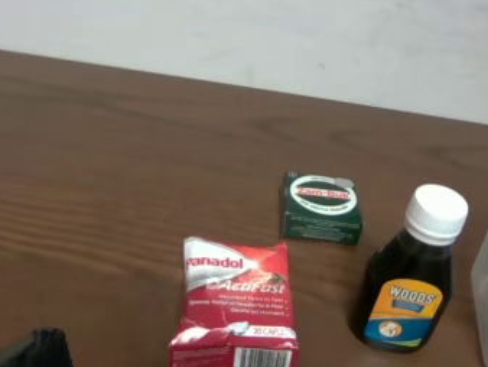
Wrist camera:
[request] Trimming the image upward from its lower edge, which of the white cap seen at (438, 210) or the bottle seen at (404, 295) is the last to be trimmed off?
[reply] The white cap
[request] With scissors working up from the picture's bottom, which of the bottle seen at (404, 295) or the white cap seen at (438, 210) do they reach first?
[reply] The bottle
